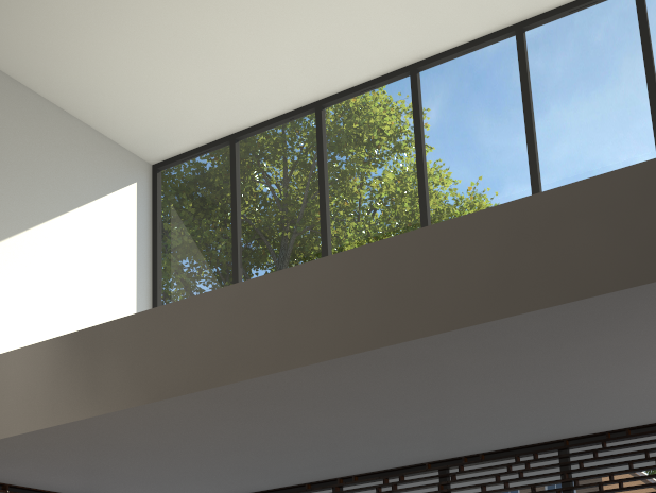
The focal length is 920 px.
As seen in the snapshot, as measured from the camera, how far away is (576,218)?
370 centimetres

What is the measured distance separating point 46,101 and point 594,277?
5476mm

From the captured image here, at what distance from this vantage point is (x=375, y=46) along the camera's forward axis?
7310 millimetres

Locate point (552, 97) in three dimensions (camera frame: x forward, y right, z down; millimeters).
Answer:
(6730, 1590, -1031)

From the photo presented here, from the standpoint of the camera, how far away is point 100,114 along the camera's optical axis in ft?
26.3

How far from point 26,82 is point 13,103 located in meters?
0.23

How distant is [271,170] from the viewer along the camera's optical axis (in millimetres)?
7961

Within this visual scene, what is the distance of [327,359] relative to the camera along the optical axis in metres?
4.11

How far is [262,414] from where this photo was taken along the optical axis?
488cm

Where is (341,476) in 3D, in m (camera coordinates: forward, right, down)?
(6.44, 0.08, 1.63)

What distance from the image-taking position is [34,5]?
6.91 meters

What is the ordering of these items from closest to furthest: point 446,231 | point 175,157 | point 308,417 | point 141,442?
point 446,231
point 308,417
point 141,442
point 175,157

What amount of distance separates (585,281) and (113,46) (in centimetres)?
474

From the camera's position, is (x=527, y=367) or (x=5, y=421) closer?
(x=527, y=367)

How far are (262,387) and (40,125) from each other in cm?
407

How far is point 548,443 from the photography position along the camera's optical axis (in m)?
5.73

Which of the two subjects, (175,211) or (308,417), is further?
(175,211)

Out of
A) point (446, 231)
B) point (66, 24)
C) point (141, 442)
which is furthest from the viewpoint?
point (66, 24)

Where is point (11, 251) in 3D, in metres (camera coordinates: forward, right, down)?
(7.02, -2.28, 0.07)

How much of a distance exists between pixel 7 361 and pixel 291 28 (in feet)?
10.6

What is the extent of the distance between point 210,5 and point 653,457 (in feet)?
14.0

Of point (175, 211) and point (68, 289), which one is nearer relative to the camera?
point (68, 289)

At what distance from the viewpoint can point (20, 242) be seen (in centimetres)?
712
